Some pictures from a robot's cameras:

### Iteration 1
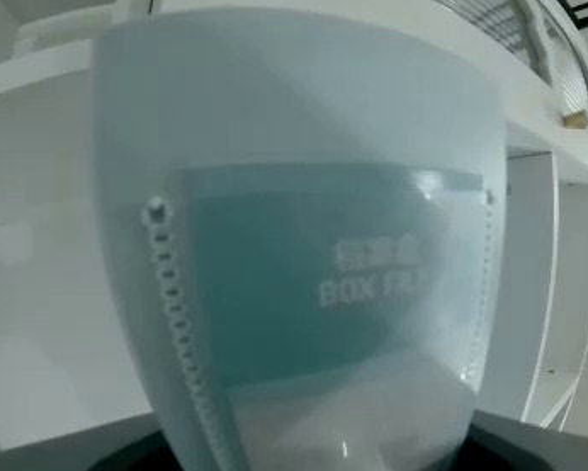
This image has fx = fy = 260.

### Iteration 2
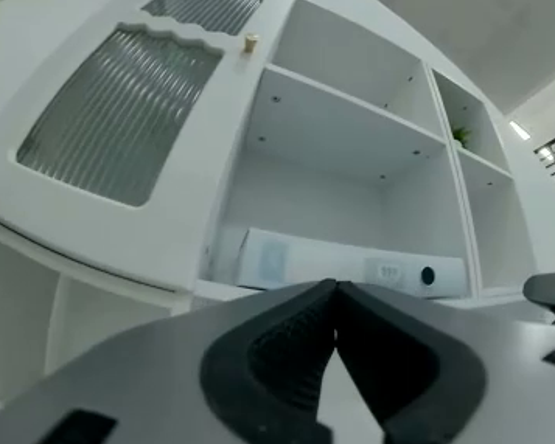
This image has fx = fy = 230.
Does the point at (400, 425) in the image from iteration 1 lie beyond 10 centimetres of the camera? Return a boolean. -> False
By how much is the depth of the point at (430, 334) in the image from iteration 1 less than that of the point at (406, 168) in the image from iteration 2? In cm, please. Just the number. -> 41.9
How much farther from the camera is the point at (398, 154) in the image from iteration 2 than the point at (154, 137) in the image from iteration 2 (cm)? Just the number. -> 19.8
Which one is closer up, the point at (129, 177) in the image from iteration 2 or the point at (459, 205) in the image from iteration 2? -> point at (129, 177) in the image from iteration 2
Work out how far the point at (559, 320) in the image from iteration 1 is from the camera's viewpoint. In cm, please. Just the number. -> 33.7
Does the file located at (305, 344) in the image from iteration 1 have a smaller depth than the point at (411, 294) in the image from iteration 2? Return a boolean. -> True
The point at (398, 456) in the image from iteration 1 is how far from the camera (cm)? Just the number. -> 5.5
